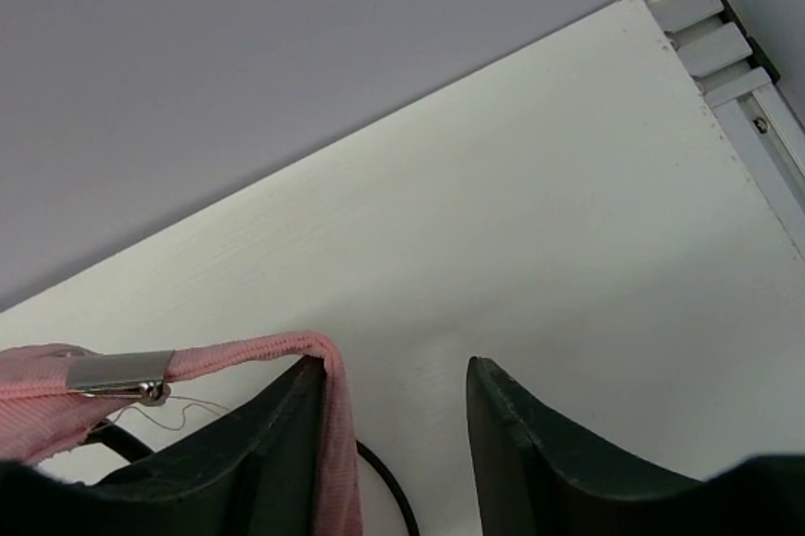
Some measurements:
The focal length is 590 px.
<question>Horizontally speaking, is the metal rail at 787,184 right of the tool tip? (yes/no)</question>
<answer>yes</answer>
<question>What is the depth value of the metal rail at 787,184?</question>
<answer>29.6 centimeters</answer>
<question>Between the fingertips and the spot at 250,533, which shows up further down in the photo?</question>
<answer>the spot at 250,533</answer>
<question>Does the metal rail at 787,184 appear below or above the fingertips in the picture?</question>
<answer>above</answer>
